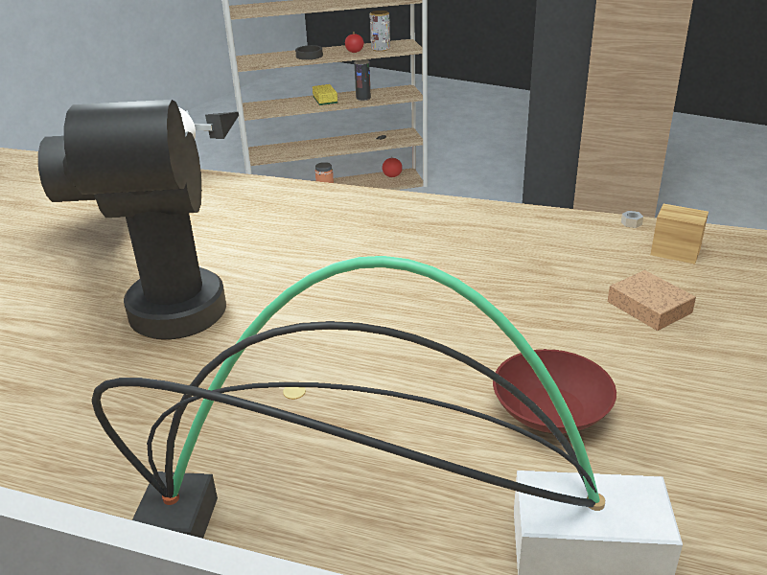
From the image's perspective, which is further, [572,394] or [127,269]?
[127,269]

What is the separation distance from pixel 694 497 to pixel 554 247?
1.473ft

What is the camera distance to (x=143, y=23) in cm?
333.3

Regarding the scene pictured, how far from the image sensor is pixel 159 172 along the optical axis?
74.4 centimetres

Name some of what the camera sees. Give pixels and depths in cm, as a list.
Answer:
- bowl (572, 381): 79.1 cm
- nut (632, 218): 108.3 cm

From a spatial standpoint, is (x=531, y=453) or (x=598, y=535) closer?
(x=598, y=535)

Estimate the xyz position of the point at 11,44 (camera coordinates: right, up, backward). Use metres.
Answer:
(-1.382, 0.904, -2.844)

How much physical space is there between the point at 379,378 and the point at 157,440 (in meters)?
0.23

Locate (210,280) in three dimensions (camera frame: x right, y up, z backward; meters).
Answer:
(-0.212, 0.009, -0.938)

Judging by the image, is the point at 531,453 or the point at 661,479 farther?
the point at 531,453

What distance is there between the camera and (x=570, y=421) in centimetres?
55.4

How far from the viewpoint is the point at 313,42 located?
4320mm

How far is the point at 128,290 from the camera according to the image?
92.3 cm

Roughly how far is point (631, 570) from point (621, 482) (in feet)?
0.22

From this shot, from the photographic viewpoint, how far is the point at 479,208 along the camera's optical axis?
115.6 centimetres

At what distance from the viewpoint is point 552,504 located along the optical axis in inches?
23.66

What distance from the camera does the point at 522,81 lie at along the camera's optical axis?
3773 mm

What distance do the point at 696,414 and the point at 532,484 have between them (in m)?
0.24
